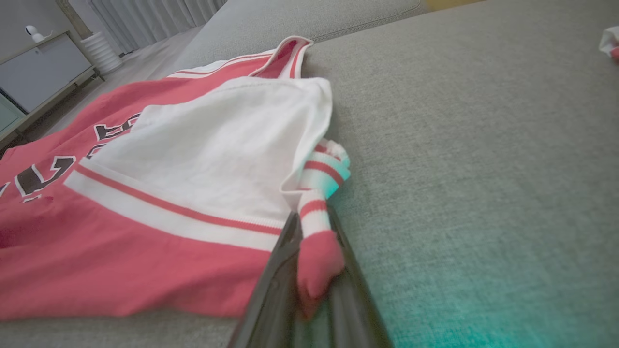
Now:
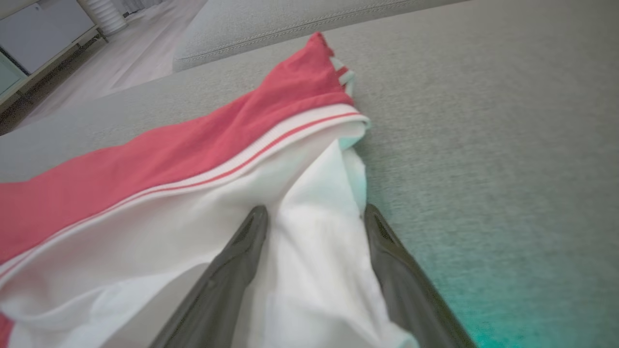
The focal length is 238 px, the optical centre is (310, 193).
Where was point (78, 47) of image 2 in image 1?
[75, 86]
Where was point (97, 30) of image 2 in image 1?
[94, 70]
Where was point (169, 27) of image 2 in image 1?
[163, 64]
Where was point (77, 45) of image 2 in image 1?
[74, 84]
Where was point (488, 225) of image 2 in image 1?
[413, 162]
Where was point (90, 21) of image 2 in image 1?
[87, 62]
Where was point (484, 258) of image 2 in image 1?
[409, 185]
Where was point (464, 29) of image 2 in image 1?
[409, 31]
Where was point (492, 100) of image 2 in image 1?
[424, 77]
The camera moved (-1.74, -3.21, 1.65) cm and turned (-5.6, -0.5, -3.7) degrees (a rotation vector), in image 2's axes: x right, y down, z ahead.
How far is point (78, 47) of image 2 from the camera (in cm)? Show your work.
Same point in image 1: (75, 86)
Lens distortion: too large to triangulate
Depth ≈ 190.8 cm
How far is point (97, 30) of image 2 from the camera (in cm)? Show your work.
Same point in image 1: (94, 70)
Lens distortion: too large to triangulate
Depth ≈ 209.0 cm
